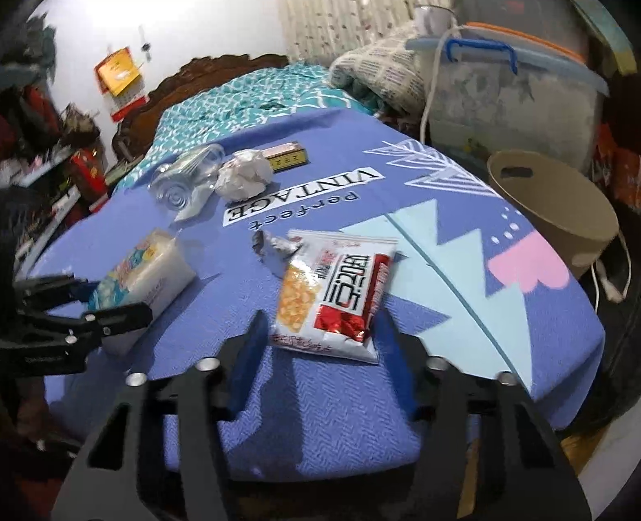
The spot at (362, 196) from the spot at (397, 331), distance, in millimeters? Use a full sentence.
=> The distance separating the spot at (362, 196) and the spot at (397, 331) is roughly 157 mm.
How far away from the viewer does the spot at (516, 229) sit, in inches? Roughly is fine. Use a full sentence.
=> The spot at (516, 229) sits 6 in from the camera.
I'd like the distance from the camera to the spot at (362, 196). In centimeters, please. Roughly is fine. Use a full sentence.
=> Relative to the camera, the spot at (362, 196) sits at a depth of 22 cm.
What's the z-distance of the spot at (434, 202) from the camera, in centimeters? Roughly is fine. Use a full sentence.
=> Along the camera's viewing axis, the spot at (434, 202) is 19 cm out.
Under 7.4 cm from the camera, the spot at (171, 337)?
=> no
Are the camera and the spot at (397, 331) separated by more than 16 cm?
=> no
